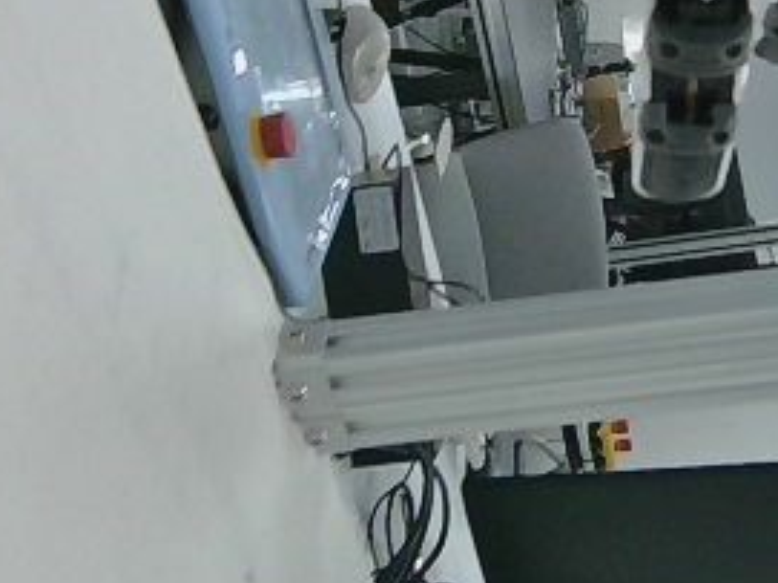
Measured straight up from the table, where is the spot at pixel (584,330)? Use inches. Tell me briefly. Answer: The spot at pixel (584,330) is 6.0 inches above the table.
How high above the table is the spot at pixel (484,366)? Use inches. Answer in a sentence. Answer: Measured up from the table, the spot at pixel (484,366) is at 4.0 inches.
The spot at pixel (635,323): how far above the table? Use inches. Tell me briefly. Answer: The spot at pixel (635,323) is 6.9 inches above the table.
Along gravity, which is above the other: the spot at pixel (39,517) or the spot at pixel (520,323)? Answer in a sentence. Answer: Of the spot at pixel (39,517) and the spot at pixel (520,323), the spot at pixel (520,323) is higher.
